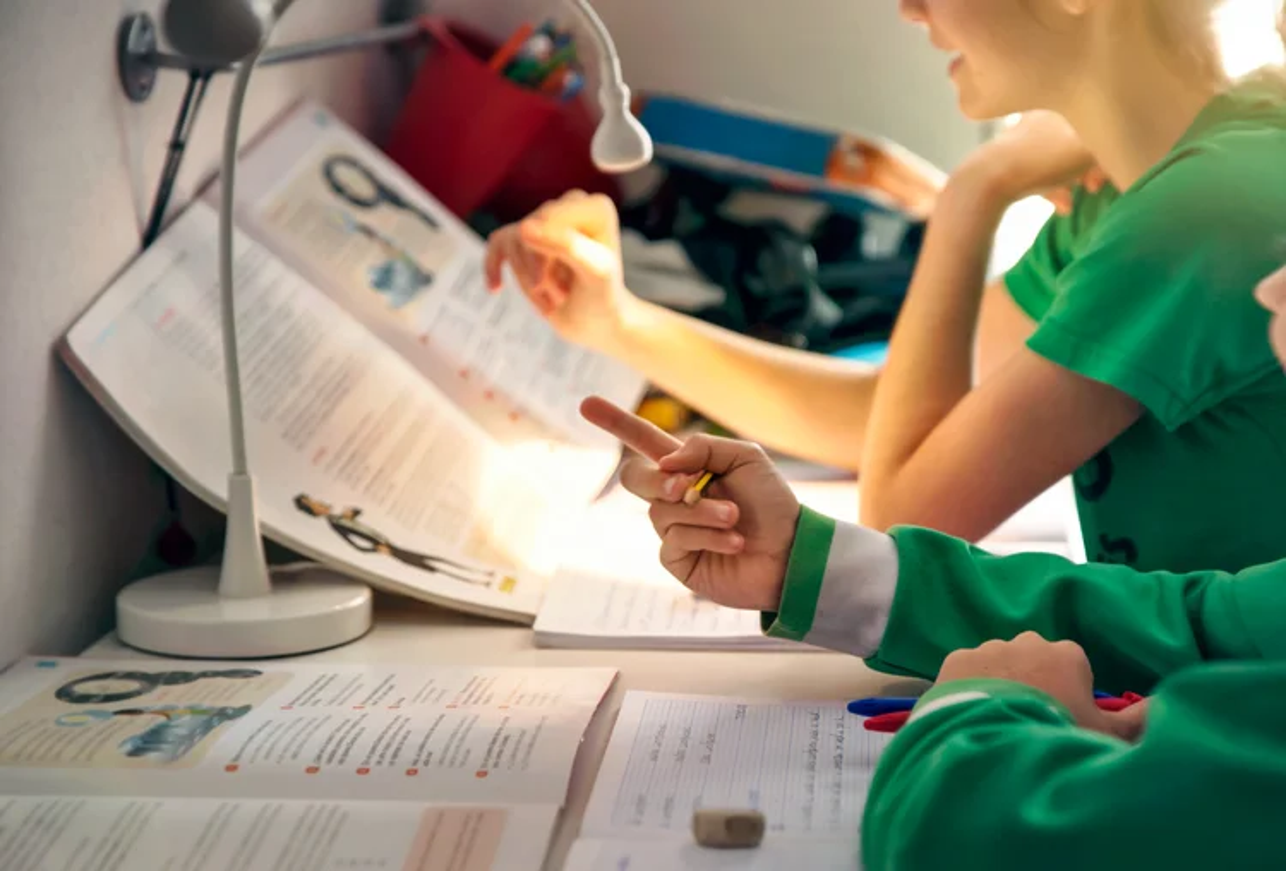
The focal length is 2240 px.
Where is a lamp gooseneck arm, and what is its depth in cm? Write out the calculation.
Pixel: (230, 261)
Edge pixels: (234, 474), (264, 35)
Size in the image = √((264 − 234)² + (474 − 35)²) = 440 px
True size ≈ 25.0 cm
Depth = focal length × true size / size in the image = 2240 × 25.0 / 440 = 127.3 cm
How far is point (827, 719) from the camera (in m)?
1.17
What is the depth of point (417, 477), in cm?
146.0
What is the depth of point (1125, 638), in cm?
114.0
